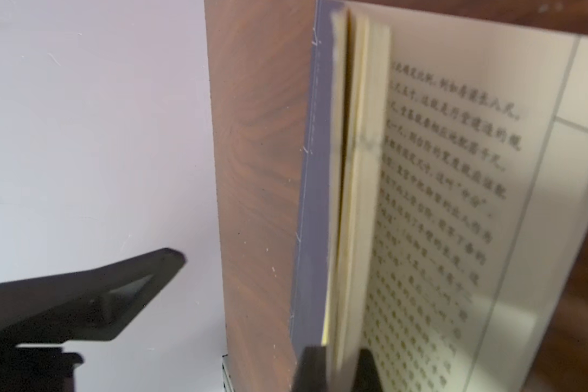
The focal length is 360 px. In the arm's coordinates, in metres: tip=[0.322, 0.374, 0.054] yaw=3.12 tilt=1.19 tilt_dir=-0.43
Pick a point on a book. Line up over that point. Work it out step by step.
Book: pixel (468, 119)
Where the gripper would land: (440, 330)
Offset right in the image ≈ 0.010 m
Offset up in the image ≈ 0.058 m
Image right, in the arm's axes = (cos(yaw), sin(yaw)) = (cos(3.12), sin(3.12)) = (-1.000, 0.022)
Image up, in the arm's axes = (-sin(yaw), cos(yaw)) = (-0.022, -1.000)
Move = offset right × image right + offset up × image up = 0.010 × (-1.000, 0.022) + 0.058 × (-0.022, -1.000) = (-0.011, -0.058) m
New position = tip + move = (0.322, 0.374) + (-0.011, -0.058) = (0.311, 0.316) m
Length of the move = √((-0.011)² + (-0.058)²) = 0.059 m
Lined up before the move (within 0.02 m)? 0.059 ≥ 0.02, so no
